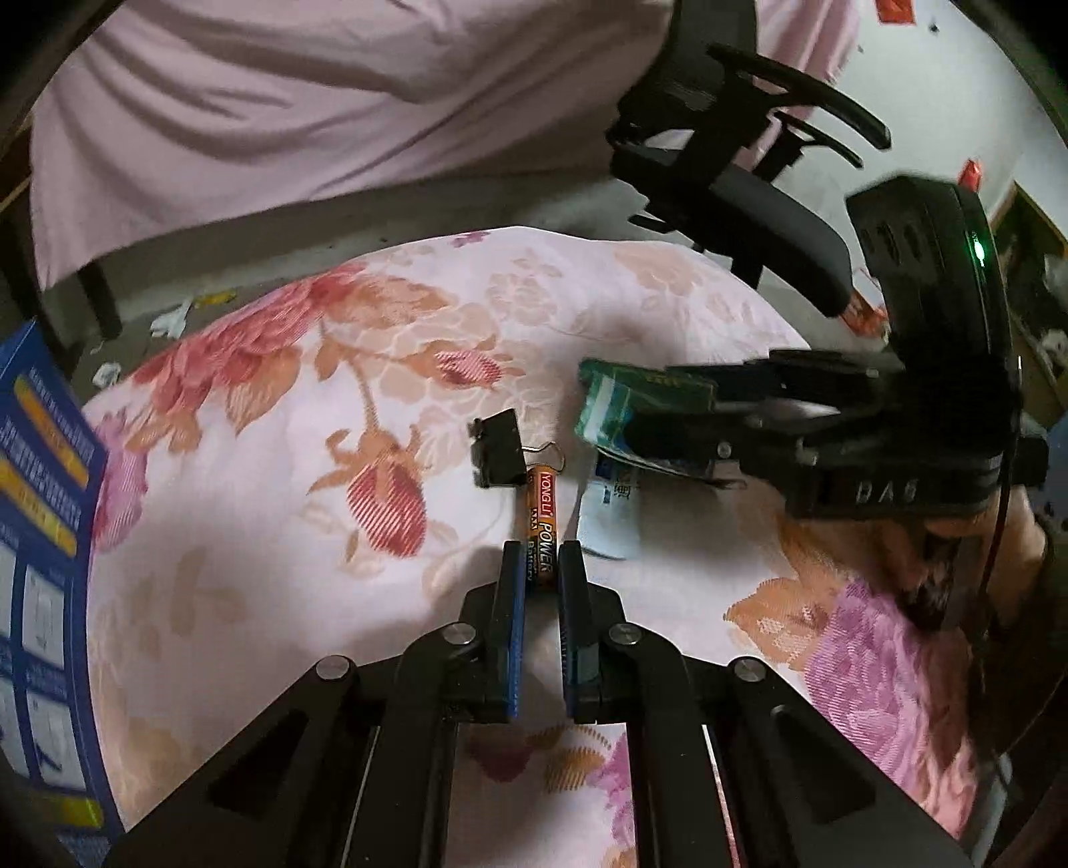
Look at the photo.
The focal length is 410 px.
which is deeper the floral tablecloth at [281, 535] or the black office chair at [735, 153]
The black office chair.
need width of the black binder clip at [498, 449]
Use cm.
2 cm.
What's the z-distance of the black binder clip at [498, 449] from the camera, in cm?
14 cm.
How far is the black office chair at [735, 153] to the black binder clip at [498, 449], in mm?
490 mm.
